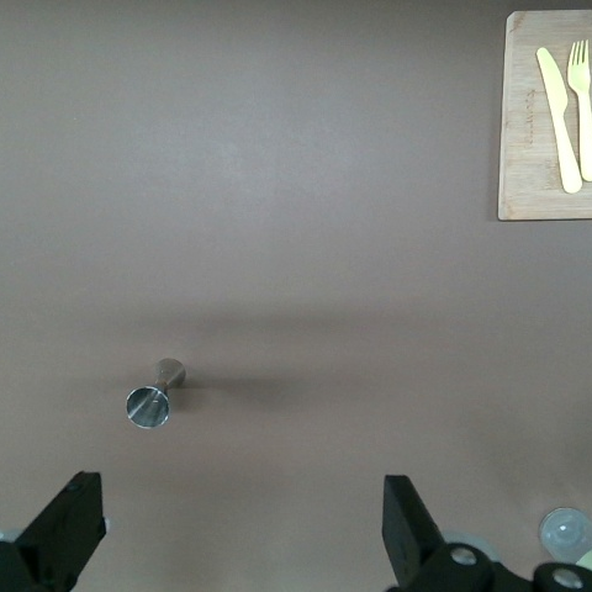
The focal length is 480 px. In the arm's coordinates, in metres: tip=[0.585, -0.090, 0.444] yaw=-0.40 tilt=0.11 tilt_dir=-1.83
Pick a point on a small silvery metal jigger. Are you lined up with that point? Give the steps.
Small silvery metal jigger: pixel (146, 403)
Spot straight below the gripper: (261, 279)
Error right in the image: about -0.128 m
Error up in the image: about -0.117 m
Image right, in the arm's axes = (cos(yaw), sin(yaw)) = (cos(-0.40), sin(-0.40)) = (0.921, -0.389)
Image up, in the arm's axes = (-sin(yaw), cos(yaw)) = (0.389, 0.921)
Move = error right * image right + error up * image up = -0.128 * (0.921, -0.389) + (-0.117) * (0.389, 0.921) = (-0.163, -0.058) m
Goal = tip + move = (0.585, -0.090) + (-0.163, -0.058) = (0.422, -0.148) m
Distance to move = sqrt((-0.163)^2 + (-0.058)^2) = 0.173 m
Lined up (within 0.02 m)? 0.173 >= 0.02, so no
